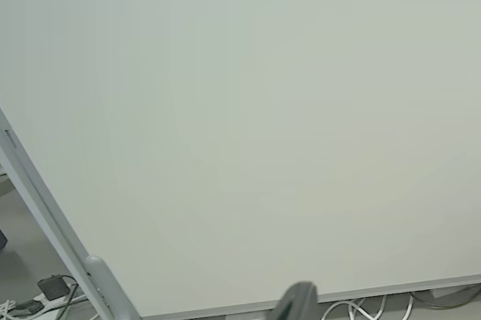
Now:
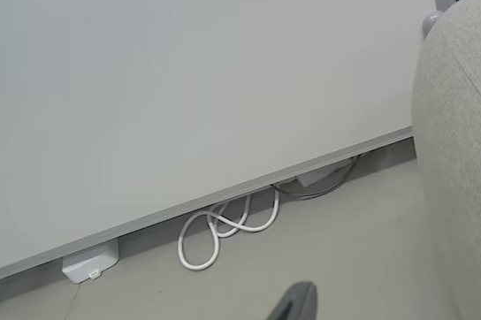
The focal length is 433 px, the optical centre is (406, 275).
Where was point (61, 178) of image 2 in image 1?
[253, 255]
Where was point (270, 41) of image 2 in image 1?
[444, 184]
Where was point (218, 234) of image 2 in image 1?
out of view
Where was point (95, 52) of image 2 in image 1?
[313, 173]
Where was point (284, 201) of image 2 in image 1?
[416, 306]
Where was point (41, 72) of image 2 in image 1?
[270, 180]
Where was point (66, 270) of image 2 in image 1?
out of view
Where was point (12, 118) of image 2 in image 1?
[237, 206]
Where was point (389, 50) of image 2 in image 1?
out of view
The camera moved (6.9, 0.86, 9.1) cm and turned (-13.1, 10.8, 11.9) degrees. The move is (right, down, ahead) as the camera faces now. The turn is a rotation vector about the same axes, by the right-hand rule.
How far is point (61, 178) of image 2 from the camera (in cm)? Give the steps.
Match in image 1: (253, 255)
Lens distortion: too large to triangulate
Estimated depth ≈ 65.1 cm
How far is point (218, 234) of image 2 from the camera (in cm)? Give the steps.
Match in image 1: out of view, so can't triangulate
Estimated depth ≈ 78.1 cm
